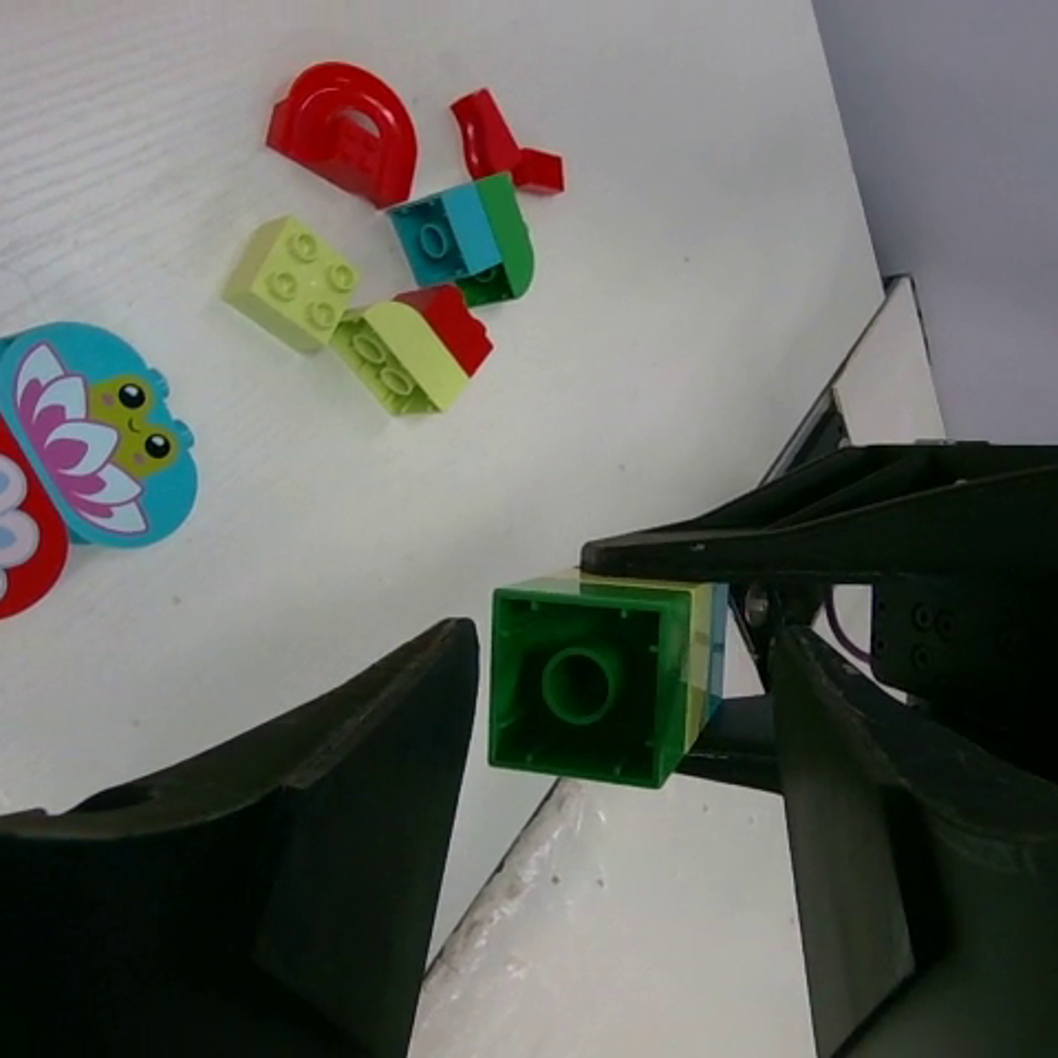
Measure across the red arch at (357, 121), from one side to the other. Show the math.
Real span: about 4.1 cm
Edge pixels: (326, 179), (380, 81)
Span in pixels = sqrt((380 - 326)^2 + (179 - 81)^2) = 112 px
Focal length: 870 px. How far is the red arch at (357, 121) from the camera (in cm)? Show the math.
Distance from the camera = focal length * real span / span in pixels = 870 * 4.1 / 112 = 31.8 cm
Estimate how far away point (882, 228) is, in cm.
74.2
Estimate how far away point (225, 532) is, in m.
0.289
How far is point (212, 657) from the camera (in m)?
0.287
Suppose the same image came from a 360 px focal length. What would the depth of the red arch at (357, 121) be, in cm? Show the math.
Distance from the camera = focal length * real span / span in pixels = 360 * 4.1 / 112 = 13.2 cm
